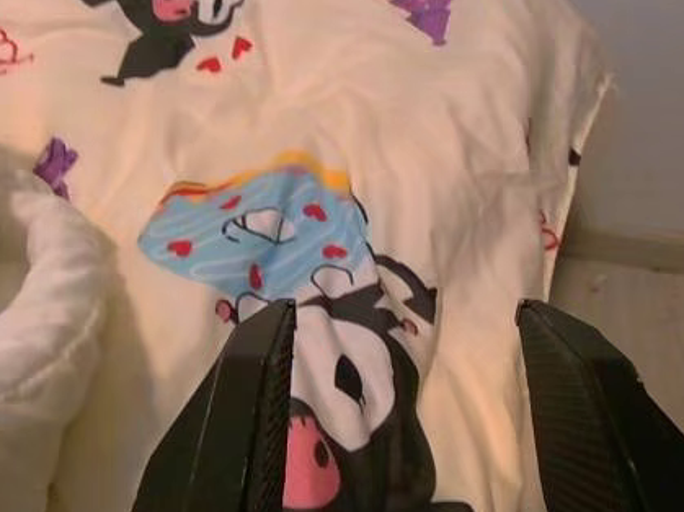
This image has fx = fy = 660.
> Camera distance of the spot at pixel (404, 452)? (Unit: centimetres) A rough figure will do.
31
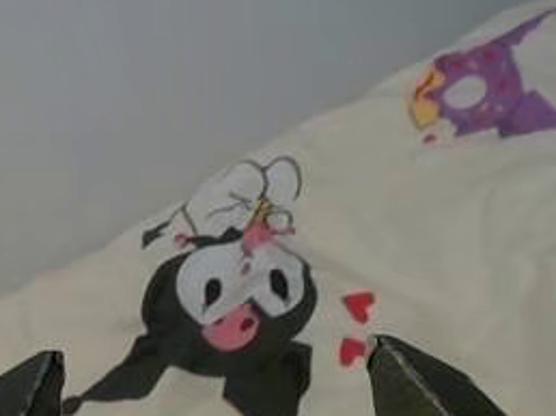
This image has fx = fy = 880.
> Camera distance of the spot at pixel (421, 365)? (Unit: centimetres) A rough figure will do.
11
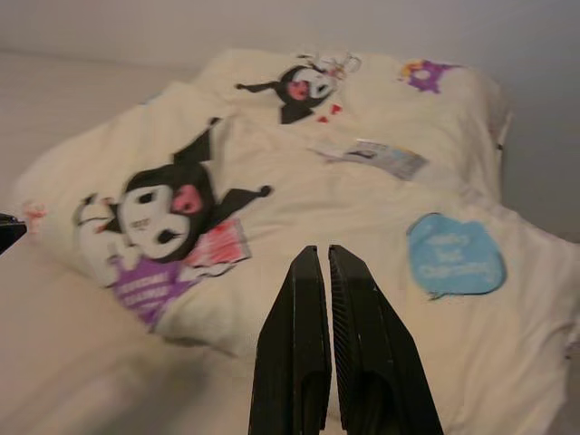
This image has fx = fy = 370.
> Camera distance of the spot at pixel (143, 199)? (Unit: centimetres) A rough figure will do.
44
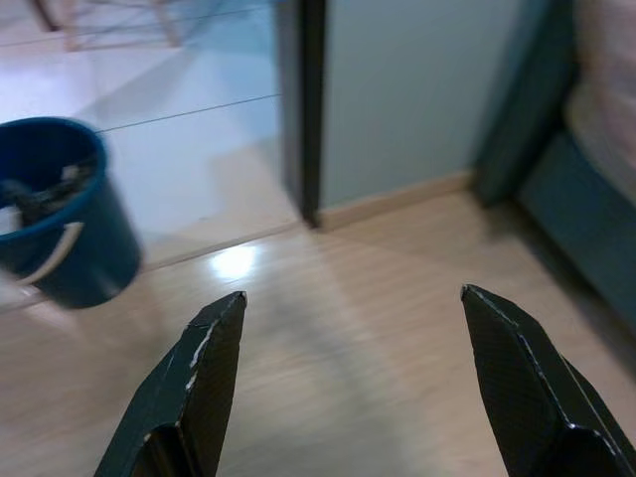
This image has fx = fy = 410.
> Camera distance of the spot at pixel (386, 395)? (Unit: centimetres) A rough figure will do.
77
